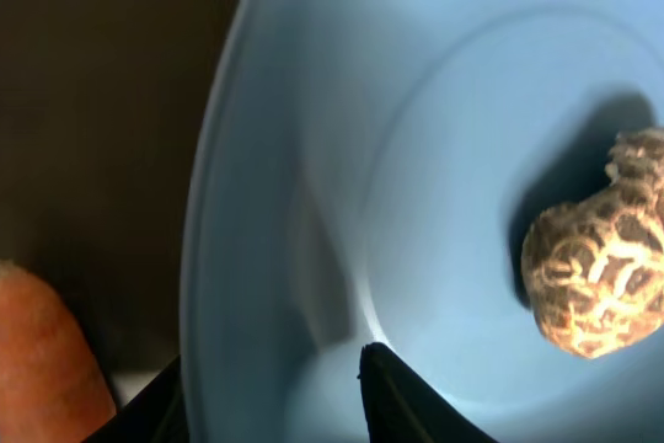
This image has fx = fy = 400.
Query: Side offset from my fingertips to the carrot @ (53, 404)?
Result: Looks like 4.4 cm to the left.
